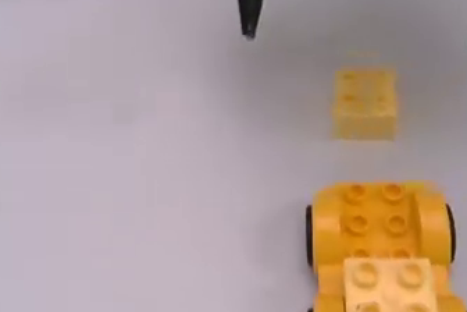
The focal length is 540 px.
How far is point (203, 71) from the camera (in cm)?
34.2
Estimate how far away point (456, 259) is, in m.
0.24
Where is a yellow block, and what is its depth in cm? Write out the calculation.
Position in the image: (364, 109)
Endpoints: (364, 139), (366, 69)
Apparent size = √((366 − 364)² + (139 − 69)²) = 70 px
Real size ≈ 3.8 cm
Depth = focal length × real size / apparent size = 540 × 3.8 / 70 = 29.3 cm
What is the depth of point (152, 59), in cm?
35.8
